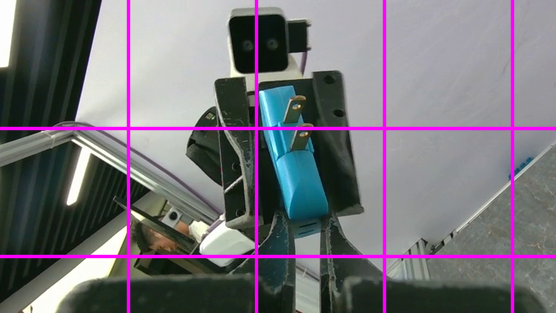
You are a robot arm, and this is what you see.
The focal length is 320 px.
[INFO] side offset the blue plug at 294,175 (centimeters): left by 0.6
